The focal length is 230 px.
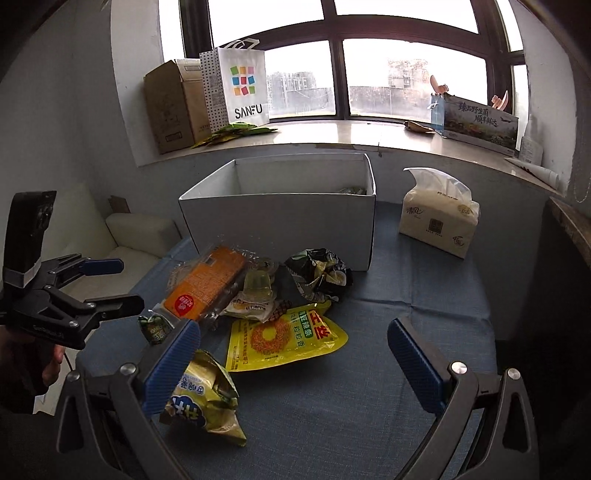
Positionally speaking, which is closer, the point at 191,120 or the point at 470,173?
the point at 470,173

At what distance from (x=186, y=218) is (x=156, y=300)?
14.3 cm

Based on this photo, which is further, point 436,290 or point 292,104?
point 292,104

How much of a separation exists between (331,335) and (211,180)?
346mm

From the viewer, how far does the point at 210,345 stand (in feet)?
0.825

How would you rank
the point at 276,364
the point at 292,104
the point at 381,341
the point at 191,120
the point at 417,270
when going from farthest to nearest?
1. the point at 292,104
2. the point at 191,120
3. the point at 417,270
4. the point at 381,341
5. the point at 276,364

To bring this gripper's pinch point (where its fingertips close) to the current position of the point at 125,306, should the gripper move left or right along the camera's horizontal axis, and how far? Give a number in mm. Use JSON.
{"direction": "left", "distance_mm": 135}

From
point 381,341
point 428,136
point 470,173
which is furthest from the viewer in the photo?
point 428,136

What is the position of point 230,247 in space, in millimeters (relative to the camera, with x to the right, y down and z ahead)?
(-97, -12, 353)

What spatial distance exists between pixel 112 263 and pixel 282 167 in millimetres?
367

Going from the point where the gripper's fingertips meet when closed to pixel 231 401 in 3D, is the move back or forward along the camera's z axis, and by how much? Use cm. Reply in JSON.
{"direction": "forward", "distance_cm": 3.5}

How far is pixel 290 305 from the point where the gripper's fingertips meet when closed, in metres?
0.160

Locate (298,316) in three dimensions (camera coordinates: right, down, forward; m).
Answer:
(0.008, 0.067, 0.243)

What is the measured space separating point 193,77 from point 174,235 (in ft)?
2.195

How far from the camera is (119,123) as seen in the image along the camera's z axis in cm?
62.7

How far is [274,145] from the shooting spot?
0.509 metres

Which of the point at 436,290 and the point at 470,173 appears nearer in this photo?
the point at 436,290

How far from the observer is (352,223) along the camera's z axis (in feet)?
0.902

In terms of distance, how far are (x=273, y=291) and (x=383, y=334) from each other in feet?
0.480

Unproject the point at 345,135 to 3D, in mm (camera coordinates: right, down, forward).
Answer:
(145, -321, 534)

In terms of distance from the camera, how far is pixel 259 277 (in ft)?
0.936

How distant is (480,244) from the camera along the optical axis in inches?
16.58

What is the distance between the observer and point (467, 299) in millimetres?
244

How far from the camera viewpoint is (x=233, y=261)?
30.5 cm

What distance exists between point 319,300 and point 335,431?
0.487ft

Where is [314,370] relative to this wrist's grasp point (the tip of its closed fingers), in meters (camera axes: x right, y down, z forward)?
(0.023, 0.084, 0.085)

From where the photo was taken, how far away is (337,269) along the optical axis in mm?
267
